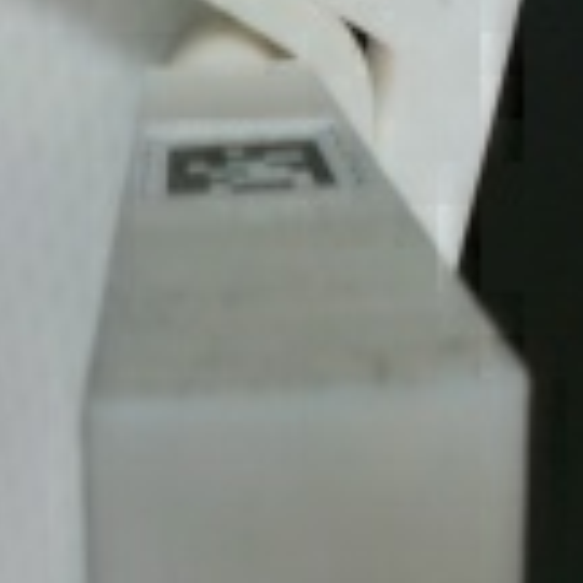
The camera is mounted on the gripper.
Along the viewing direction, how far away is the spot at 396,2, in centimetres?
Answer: ~17 cm
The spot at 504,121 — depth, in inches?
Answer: ~8 in
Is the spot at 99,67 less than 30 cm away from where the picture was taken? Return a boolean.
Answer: True
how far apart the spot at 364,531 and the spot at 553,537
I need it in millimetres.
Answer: ~168 mm
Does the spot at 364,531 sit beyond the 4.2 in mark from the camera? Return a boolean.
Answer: False
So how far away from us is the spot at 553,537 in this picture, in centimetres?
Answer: ~22 cm
